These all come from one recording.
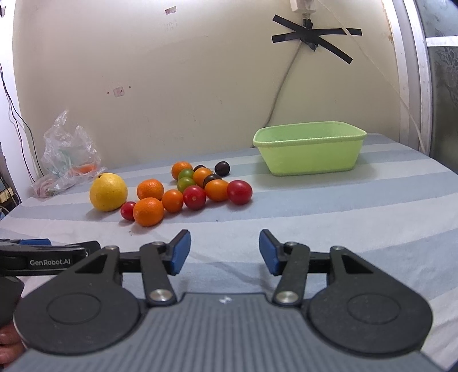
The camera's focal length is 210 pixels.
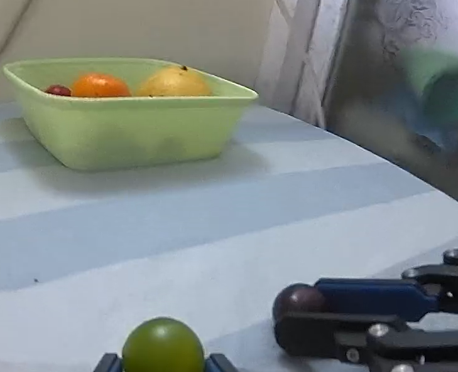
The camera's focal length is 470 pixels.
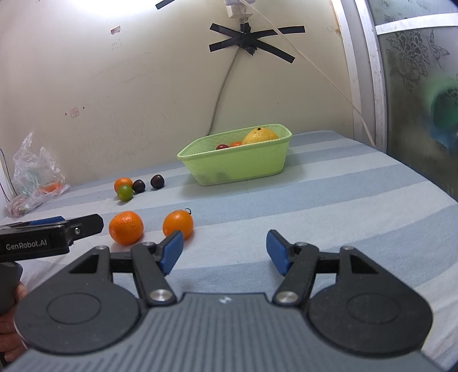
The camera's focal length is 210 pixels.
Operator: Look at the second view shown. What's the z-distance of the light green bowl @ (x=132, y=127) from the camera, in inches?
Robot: Approx. 11.6 inches
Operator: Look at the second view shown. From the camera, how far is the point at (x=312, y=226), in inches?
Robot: Approx. 11.5 inches
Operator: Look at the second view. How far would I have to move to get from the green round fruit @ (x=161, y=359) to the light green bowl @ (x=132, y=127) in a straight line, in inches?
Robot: Approx. 7.5 inches
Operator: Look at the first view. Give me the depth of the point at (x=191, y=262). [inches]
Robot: Approx. 6.8 inches
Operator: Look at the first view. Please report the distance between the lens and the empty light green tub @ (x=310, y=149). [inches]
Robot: Approx. 10.1 inches
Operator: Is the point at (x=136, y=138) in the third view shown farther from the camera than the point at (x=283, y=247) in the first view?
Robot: Yes
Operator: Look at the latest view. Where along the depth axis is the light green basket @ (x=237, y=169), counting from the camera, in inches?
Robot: Approx. 11.4 inches
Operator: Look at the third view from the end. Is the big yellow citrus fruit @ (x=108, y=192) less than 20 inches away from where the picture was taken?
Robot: Yes
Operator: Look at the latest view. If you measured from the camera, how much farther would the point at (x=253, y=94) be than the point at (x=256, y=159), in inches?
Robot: Approx. 6.8 inches
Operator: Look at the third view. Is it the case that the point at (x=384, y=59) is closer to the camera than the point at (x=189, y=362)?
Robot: No
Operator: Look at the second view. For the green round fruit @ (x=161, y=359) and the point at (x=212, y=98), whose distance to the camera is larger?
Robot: The point at (x=212, y=98)
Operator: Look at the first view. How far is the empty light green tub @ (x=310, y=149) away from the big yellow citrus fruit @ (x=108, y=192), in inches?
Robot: Approx. 11.3 inches
